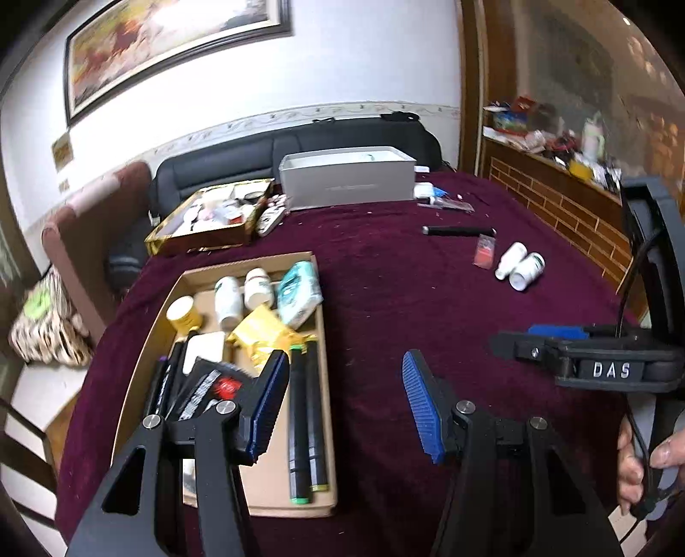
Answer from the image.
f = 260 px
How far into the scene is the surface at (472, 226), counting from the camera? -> 46.5 centimeters
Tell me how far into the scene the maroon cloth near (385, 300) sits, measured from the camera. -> 32.4 centimeters
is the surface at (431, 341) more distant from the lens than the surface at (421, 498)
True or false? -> true
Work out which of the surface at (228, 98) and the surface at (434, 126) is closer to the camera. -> the surface at (228, 98)
